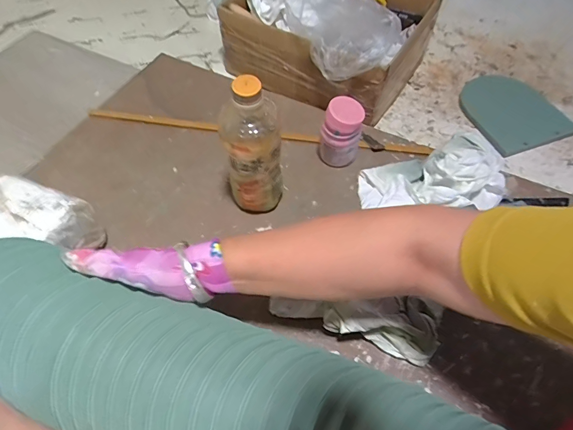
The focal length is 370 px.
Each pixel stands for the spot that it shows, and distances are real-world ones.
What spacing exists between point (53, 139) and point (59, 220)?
10.70 inches

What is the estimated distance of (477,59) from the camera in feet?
2.421

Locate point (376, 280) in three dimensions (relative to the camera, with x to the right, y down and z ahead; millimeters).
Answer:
(73, 53, 302)

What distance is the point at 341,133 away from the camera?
0.503 m

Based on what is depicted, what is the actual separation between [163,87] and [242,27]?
18.9 centimetres

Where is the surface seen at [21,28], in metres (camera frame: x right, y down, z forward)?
(-0.564, -0.396, 0.789)

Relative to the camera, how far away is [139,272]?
33.5 centimetres

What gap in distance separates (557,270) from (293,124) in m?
0.516

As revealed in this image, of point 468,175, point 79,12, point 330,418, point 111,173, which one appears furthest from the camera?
point 79,12

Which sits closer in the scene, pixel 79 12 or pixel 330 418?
pixel 330 418

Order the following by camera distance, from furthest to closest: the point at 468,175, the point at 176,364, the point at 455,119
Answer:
the point at 455,119 > the point at 468,175 > the point at 176,364

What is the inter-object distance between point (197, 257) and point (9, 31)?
0.804 meters

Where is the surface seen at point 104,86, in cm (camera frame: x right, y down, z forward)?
(-33.5, -23.6, 68.2)

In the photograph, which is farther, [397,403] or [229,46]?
[229,46]

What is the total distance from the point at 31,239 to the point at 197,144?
286 millimetres

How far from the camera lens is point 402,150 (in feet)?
1.931

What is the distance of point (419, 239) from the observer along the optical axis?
0.929 ft

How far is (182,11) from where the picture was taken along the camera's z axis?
0.851 meters

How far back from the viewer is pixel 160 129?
2.040ft

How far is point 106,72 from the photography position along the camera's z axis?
0.706 m

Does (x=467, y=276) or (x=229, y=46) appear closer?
(x=467, y=276)

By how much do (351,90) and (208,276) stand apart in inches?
15.73

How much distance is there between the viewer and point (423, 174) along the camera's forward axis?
533 millimetres
